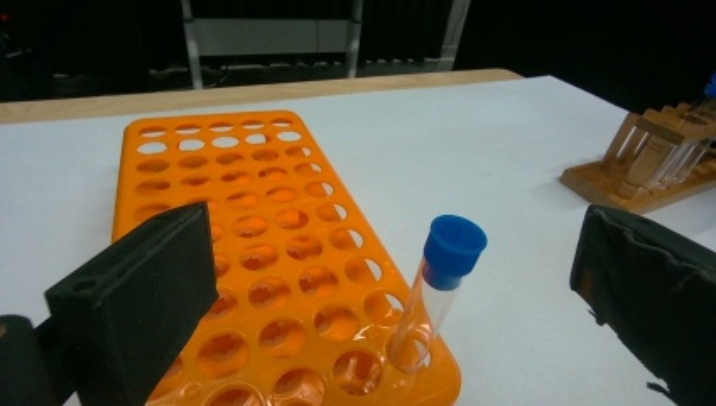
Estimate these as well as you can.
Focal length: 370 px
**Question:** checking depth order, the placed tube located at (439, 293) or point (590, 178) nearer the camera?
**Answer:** the placed tube located at (439, 293)

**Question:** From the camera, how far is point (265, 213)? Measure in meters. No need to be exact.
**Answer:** 0.20 meters

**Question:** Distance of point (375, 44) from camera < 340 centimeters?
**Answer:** yes

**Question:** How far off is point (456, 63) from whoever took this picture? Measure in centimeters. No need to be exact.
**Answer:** 159 centimeters

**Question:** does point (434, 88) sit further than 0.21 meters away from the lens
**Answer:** yes

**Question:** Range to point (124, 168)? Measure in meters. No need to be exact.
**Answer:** 0.22 meters

